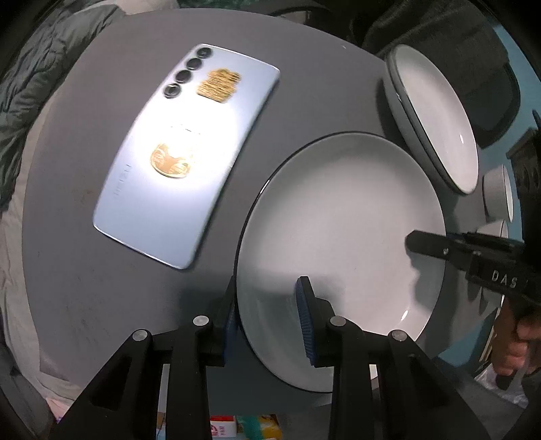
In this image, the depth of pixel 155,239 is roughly 102 mm.
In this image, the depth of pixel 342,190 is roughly 123 mm.
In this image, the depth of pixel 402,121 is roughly 128 mm.
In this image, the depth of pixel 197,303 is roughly 111 mm.
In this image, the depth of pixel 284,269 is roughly 116 mm.
